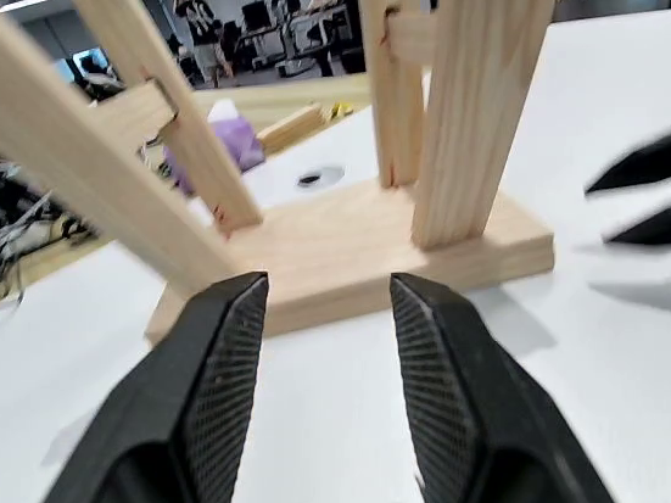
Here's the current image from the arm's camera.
**Question:** Which is nearer to the camera, would you say: the surface at x=186, y=383 or the surface at x=211, y=173?
**Answer:** The surface at x=186, y=383.

**Question:** How far does the surface at x=432, y=143 lie from the point of view of this shot in inches?
**Answer:** About 7.7 in.

**Question:** I need to know which of the surface at x=118, y=154 and the surface at x=202, y=266 is farther from the camera.
**Answer:** The surface at x=202, y=266.

**Question:** Give the depth of the surface at x=201, y=161 relative to the camera. In inches, please.
**Answer:** About 12.2 in.

**Question:** camera to the surface at x=218, y=460 distance pls
In inches, please.
**Answer:** About 2.5 in.

**Question:** In the actual world, the surface at x=118, y=154 is how far from the surface at x=186, y=383 in inches?
**Answer:** About 6.3 in.

